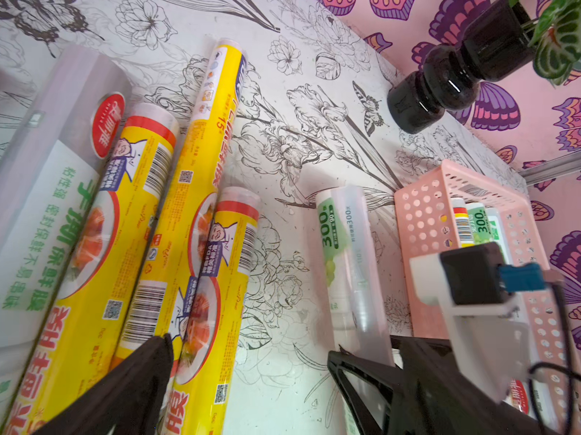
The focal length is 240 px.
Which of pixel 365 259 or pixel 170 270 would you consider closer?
pixel 170 270

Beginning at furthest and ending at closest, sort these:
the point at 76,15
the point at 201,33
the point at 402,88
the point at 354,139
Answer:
the point at 402,88 → the point at 354,139 → the point at 201,33 → the point at 76,15

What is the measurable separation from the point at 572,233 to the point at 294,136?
2.469 feet

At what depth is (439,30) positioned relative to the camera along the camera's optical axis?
446 millimetres

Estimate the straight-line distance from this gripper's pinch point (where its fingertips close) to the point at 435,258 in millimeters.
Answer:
91

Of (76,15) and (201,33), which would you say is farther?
(201,33)

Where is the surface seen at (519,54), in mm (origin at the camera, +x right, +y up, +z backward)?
(287, 191, -307)

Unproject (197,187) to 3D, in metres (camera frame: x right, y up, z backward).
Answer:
(-0.074, 0.022, -0.193)

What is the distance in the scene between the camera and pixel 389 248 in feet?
1.122

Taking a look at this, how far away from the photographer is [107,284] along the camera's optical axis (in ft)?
0.497

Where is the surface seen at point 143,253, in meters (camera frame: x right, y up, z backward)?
(-0.111, -0.025, -0.184)

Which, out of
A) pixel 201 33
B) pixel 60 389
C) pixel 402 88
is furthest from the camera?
pixel 402 88

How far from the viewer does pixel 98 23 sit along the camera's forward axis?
0.750 feet

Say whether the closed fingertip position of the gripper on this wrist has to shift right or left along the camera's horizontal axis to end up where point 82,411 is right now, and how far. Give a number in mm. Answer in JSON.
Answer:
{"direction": "left", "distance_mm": 46}

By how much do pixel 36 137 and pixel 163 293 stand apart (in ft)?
0.391

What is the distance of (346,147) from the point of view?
0.355 metres

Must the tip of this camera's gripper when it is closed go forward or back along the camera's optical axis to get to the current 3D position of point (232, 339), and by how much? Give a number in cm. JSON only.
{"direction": "forward", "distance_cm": 8.5}

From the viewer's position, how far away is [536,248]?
39.1cm

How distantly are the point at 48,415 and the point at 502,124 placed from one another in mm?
838

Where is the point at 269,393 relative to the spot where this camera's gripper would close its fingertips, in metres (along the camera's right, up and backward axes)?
(-0.017, -0.097, -0.122)

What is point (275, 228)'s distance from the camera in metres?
0.263

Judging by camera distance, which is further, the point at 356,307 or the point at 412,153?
the point at 412,153

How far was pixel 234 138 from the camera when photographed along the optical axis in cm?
26.9

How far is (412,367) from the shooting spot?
0.090 meters

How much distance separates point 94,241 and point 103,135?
0.074 m

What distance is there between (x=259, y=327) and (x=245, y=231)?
0.290ft

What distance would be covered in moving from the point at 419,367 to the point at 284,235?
18.9 centimetres
